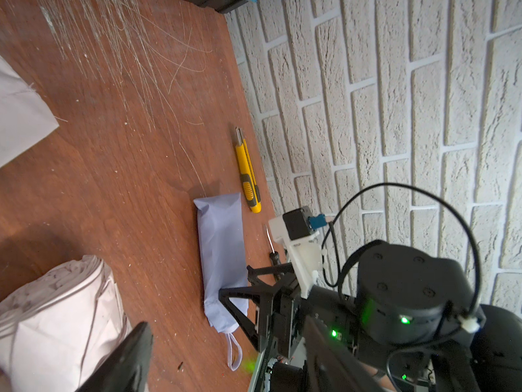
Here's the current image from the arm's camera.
**Question:** I want to know the distance between the gripper fingertips and the fabric seen at (53,330).
**Answer:** That's about 97 mm.

